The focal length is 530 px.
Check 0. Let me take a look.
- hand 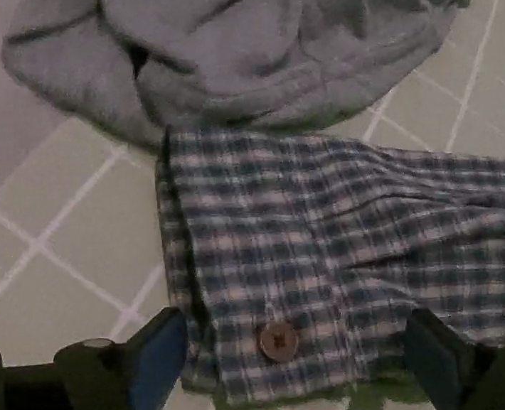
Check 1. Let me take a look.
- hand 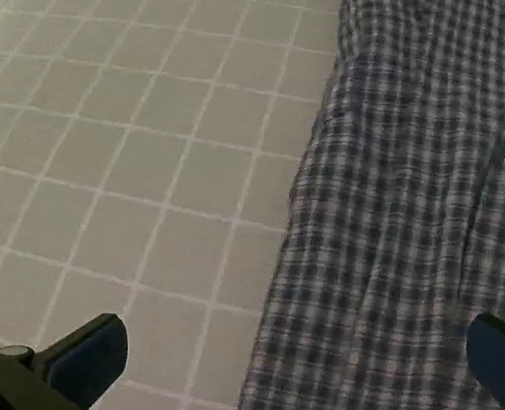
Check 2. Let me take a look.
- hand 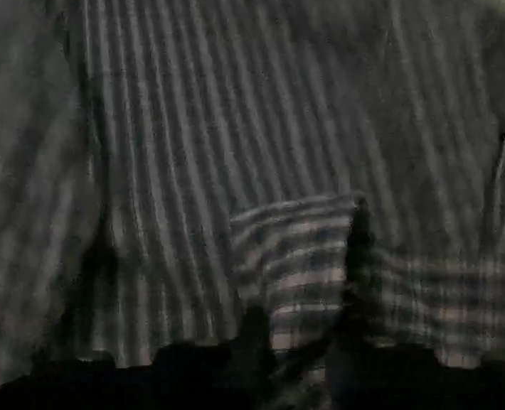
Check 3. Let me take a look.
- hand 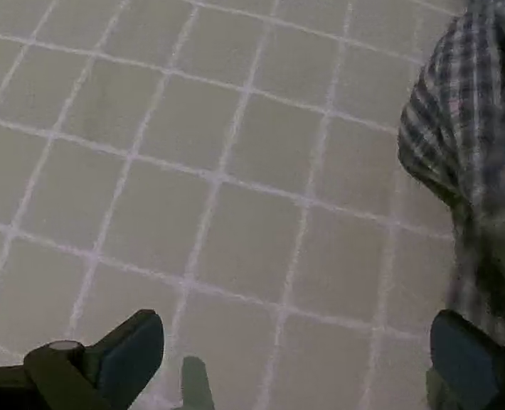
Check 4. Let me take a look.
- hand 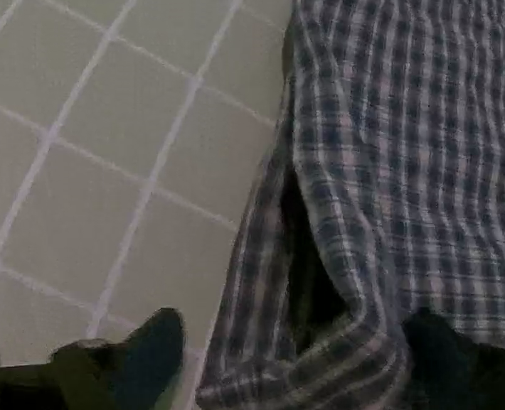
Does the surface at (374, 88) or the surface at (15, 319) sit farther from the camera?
surface at (374, 88)
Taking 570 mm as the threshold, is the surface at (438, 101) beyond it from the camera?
No.
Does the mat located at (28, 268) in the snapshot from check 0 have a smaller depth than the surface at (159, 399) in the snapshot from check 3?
Yes.
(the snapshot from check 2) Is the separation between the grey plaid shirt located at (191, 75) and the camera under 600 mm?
Yes.
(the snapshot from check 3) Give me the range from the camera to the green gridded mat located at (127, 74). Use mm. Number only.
244
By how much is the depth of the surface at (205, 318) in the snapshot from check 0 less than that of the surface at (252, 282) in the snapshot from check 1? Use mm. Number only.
95
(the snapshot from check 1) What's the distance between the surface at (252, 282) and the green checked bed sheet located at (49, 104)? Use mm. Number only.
178
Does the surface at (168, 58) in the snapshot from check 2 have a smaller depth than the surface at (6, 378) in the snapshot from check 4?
No.
